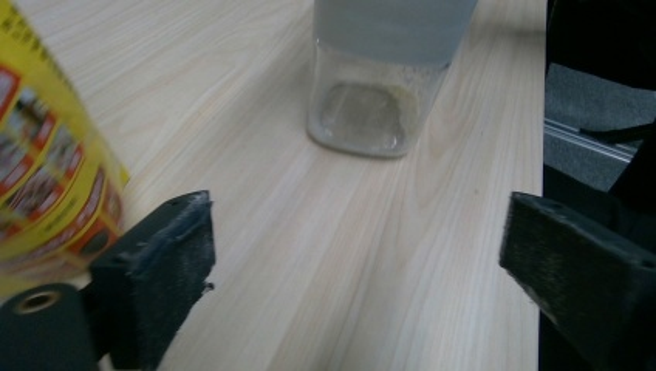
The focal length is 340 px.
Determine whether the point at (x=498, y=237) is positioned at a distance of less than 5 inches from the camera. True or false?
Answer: false
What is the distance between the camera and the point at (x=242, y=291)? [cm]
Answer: Roughly 15.2 centimetres.
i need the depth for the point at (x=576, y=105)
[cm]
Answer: Roughly 136.5 centimetres.
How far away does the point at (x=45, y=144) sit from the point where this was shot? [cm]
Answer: Roughly 10.1 centimetres.
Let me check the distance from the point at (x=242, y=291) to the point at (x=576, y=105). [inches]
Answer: ~65.0 inches
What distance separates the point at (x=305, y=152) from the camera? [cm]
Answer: Depth: 20.7 centimetres.
